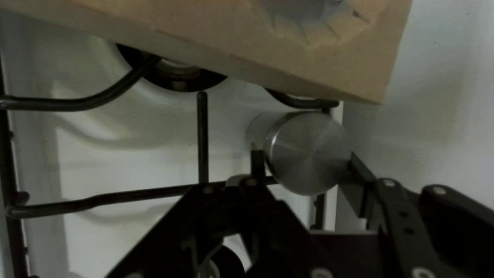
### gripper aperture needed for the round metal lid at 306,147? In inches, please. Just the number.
1.8

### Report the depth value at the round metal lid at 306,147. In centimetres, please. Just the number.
14.8

